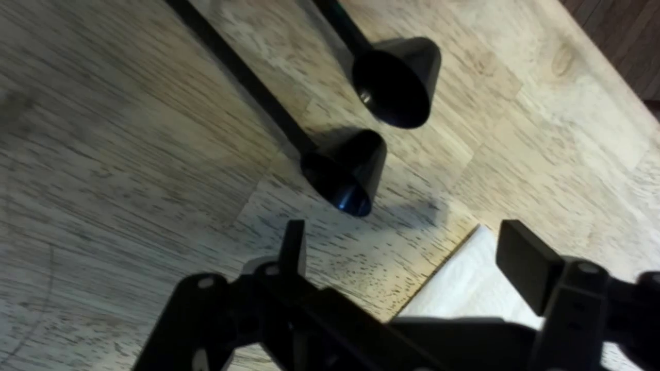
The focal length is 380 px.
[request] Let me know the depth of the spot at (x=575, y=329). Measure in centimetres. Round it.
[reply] Approximately 8 centimetres.
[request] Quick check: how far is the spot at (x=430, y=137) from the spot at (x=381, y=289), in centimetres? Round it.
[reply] Approximately 8 centimetres.
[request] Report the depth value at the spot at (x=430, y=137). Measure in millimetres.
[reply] Approximately 175 millimetres.
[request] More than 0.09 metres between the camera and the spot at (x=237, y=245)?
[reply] Yep.
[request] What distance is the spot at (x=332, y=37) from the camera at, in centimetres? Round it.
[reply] Approximately 15 centimetres.
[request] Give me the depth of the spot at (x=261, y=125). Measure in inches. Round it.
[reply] Approximately 6 inches.
